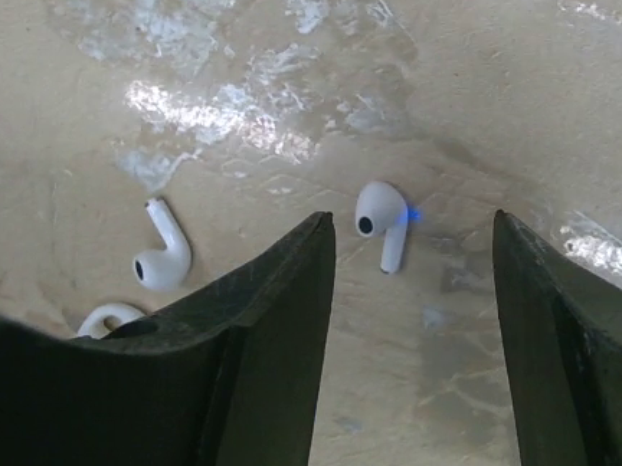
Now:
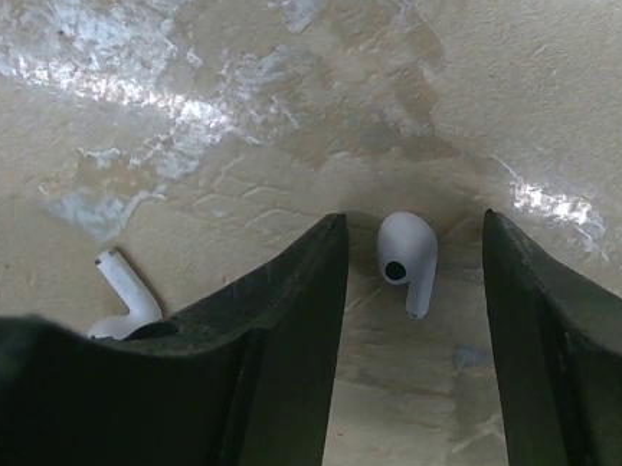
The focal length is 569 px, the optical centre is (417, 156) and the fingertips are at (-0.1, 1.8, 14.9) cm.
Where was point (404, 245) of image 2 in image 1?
[379, 208]
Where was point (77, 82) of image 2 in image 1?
[145, 66]
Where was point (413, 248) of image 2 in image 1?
[386, 211]
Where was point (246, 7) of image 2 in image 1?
[269, 14]
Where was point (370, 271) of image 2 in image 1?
[354, 232]
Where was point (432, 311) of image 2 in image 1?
[403, 271]
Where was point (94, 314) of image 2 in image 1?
[141, 248]
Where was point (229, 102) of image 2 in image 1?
[253, 86]
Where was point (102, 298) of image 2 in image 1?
[148, 236]
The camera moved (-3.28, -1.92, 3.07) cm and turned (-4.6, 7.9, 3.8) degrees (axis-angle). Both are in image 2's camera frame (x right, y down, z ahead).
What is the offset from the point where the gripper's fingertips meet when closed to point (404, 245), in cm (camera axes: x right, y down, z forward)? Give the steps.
Same point in image 1: (379, 208)
Lens distortion: small
With the camera's turn undone = (379, 208) rotated by (4.6, -7.9, -3.8) degrees = (301, 168)
Shift in x = 301 - 404 = -103 px
Pixels from centre = 301 - 417 = -116 px
Depth = (focal length · move right - pixels from centre · move ahead) / shift = (569 · (-3.28) - (-116) · 3.07) / (-103) = (-1866.32 - (-356.12)) / (-103) = -1510.2 / (-103) = 14.7 cm
Right of the camera = (x - centre x) · depth / focal length = (404 - 417) · 14.7 / 569 = -0.3 cm
Down from the camera = (y - centre y) · depth / focal length = (245 - 156) · 14.7 / 569 = 2.3 cm
Offset = (right, down, depth) - fingertips = (-0.3, 2.3, 14.7) - (-0.1, 1.8, 14.9) = (-0.2, 0.5, -0.2) cm
If I closed now, would that point be between the fingertips? yes
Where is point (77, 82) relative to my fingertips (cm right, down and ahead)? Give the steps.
Same point in image 1: (145, 66)
Lens distortion: small
With the camera's turn undone = (145, 66) rotated by (4.6, -7.9, -3.8) degrees = (28, 32)
Shift in y = 32 - 82 = -50 px
Pixels from centre = 32 - 156 = -124 px
Depth = (focal length · move down - pixels from centre · move ahead) / shift = (569 · (-1.92) - (-124) · 3.07) / (-50) = (-1092.48 - (-380.68)) / (-50) = -711.8 / (-50) = 14.2 cm
Right of the camera = (x - centre x) · depth / focal length = (77 - 417) · 14.2 / 569 = -8.5 cm
Down from the camera = (y - centre y) · depth / focal length = (82 - 156) · 14.2 / 569 = -1.8 cm
Offset = (right, down, depth) - fingertips = (-8.5, -1.8, 14.2) - (-0.1, 1.8, 14.9) = (-8.4, -3.6, -0.7) cm
If I closed now, would that point be between the fingertips? no
